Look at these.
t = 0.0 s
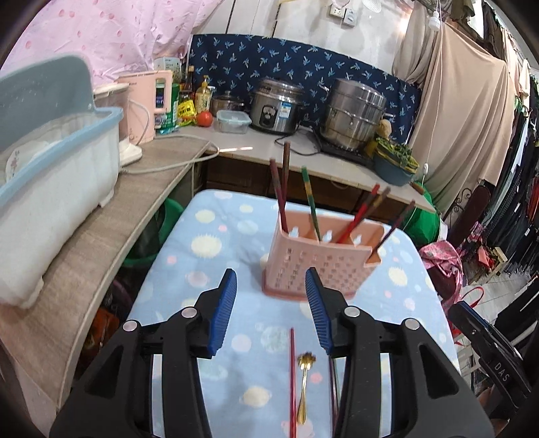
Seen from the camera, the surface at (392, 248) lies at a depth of 51.2 centimeters.
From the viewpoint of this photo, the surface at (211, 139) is 74.6 centimeters away.
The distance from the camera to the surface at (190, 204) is 49.5 centimeters.
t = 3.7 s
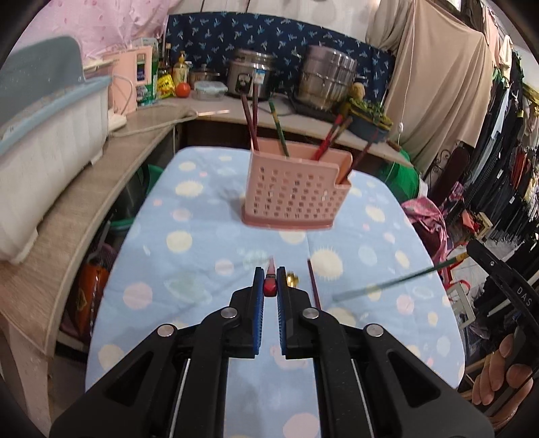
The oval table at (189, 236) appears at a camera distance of 33.5 centimeters.
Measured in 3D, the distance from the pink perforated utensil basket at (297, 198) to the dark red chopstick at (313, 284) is 14.3 centimeters.
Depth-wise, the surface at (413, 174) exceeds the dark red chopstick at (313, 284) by 71.1 centimeters.
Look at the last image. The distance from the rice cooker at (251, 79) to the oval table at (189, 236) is 83.5 centimeters.
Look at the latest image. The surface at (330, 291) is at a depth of 31.1 centimeters.
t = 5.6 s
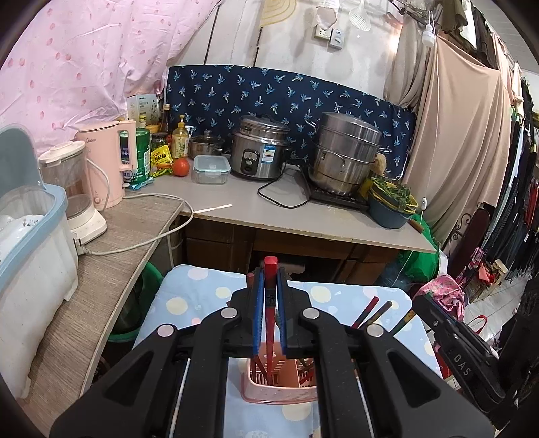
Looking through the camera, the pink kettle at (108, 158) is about 42.5 centimeters away.
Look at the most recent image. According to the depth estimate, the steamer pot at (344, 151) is 73.4 centimeters from the camera.
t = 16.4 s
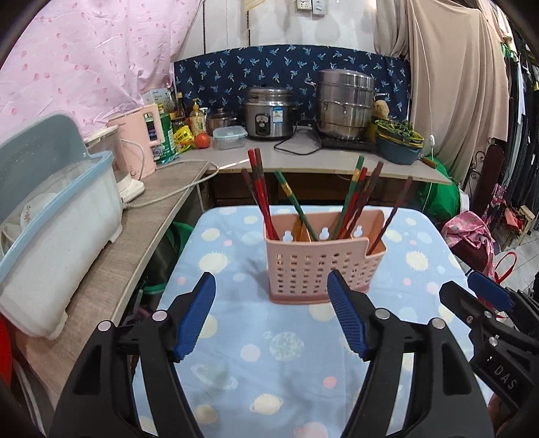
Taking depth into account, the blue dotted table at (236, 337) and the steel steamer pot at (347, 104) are 88.2 centimeters apart.
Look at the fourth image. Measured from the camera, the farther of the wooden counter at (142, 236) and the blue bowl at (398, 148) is the blue bowl.
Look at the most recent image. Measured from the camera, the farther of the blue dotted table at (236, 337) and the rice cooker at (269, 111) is the rice cooker.
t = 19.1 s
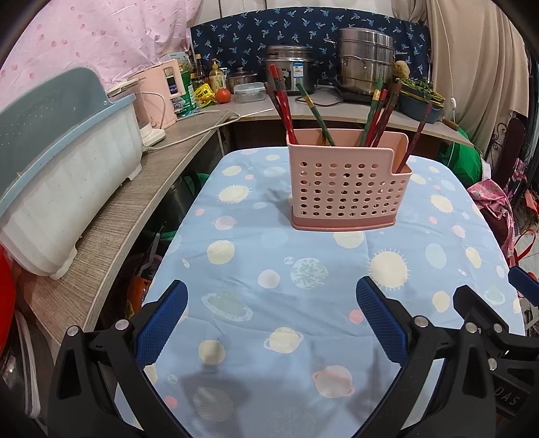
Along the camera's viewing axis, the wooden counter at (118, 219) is 29.5 centimeters out.
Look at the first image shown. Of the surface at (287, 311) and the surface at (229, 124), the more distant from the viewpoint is the surface at (229, 124).
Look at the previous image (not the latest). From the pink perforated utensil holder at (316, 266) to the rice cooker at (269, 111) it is 79.3 centimeters.
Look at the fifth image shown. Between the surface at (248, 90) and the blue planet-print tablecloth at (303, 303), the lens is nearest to the blue planet-print tablecloth at (303, 303).
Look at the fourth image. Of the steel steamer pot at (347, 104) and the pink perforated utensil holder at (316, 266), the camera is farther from the steel steamer pot.
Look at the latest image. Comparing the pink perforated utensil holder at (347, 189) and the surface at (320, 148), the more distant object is the pink perforated utensil holder at (347, 189).
